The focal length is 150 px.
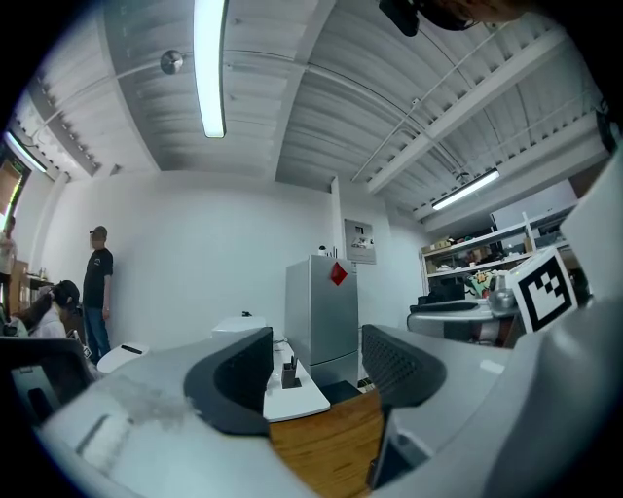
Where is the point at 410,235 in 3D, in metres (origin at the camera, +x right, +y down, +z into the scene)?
(1.892, -0.289, 2.573)

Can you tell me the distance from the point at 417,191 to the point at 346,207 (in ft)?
4.95

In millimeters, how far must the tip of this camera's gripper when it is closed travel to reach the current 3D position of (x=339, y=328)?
1157

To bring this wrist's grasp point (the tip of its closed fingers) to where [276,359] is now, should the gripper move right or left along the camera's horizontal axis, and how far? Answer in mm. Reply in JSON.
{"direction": "left", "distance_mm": 258}

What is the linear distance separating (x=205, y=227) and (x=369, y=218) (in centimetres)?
208.7

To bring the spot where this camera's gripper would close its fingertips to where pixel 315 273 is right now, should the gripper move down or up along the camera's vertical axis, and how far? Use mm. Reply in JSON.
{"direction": "down", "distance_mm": 124}

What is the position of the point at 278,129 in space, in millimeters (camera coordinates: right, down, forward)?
(-341, -1190, 1185)

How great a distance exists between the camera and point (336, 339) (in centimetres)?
105.5

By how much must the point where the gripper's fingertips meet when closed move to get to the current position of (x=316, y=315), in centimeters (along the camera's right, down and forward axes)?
(1.6, 42.6, 91.7)

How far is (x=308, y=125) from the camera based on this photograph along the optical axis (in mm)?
1292

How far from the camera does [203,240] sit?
54.41 inches

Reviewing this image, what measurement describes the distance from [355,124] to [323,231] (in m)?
1.32

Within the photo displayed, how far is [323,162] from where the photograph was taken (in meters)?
1.80

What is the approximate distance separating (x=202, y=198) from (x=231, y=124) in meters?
0.92

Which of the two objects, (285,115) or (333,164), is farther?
(333,164)

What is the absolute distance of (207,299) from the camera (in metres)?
1.26

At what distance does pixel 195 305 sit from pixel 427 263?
3615mm

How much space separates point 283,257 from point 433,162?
2.43m

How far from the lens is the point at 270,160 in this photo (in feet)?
5.59

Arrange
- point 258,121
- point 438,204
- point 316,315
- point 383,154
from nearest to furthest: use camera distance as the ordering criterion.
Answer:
point 316,315 → point 258,121 → point 383,154 → point 438,204

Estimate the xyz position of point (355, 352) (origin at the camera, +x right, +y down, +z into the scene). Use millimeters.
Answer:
(373, 905, 1122)

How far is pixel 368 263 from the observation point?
70.57 inches

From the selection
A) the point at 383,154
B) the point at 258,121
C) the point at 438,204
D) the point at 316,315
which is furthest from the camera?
the point at 438,204

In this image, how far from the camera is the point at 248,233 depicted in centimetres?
157.1

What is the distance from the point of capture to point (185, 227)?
4.384 feet

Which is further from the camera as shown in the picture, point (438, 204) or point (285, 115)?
point (438, 204)

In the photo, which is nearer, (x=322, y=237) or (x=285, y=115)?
(x=285, y=115)
